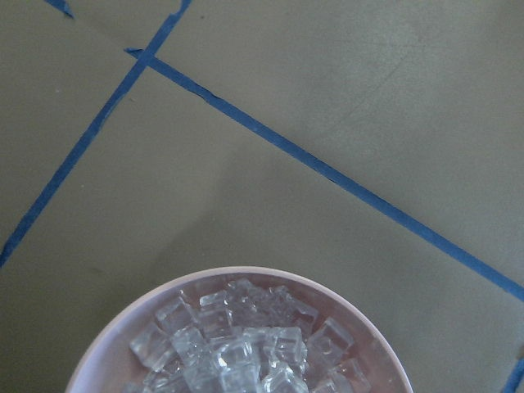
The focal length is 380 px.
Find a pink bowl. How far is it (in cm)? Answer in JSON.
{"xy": [108, 364], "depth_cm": 24.1}
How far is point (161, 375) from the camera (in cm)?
25.6
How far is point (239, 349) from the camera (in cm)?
25.1
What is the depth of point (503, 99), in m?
0.333
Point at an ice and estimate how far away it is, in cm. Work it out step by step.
Position in the image: (151, 347)
Endpoints: (139, 334), (166, 361)
Apparent span = √((166 - 139)² + (361 - 334)²) = 38 px
Real span ≈ 2.7 cm
Distance = focal length · real span / apparent span = 380 · 2.7 / 38 = 27.0 cm
